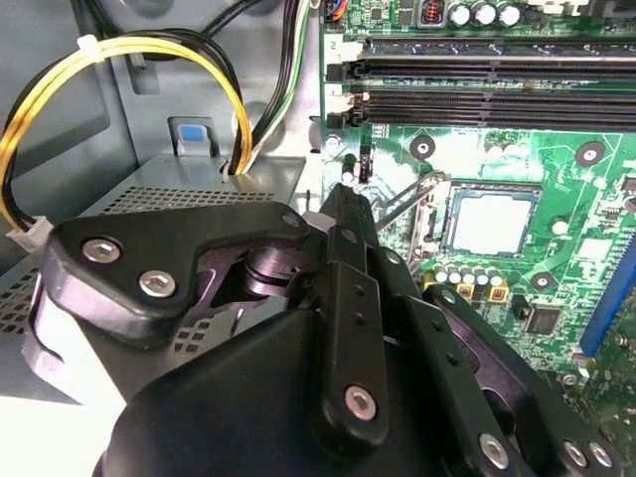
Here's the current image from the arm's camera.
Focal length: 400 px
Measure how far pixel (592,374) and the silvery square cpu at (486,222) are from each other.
120 mm
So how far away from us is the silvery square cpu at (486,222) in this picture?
198 mm
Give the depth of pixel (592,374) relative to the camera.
228 mm
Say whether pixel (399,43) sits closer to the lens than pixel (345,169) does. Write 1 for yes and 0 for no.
1
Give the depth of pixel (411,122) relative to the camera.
178 mm
